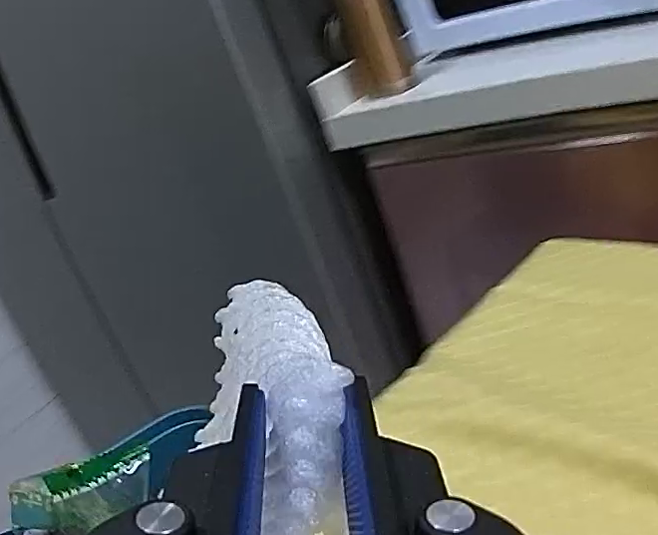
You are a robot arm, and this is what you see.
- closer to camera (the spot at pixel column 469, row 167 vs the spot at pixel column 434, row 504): The spot at pixel column 434, row 504.
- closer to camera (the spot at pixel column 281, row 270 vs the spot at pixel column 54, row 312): The spot at pixel column 281, row 270.
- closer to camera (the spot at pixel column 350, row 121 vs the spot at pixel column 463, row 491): The spot at pixel column 463, row 491.
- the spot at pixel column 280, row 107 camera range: 683 mm.
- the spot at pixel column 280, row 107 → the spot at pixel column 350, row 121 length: 84 mm.
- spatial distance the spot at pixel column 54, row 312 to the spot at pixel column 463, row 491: 1084 mm.
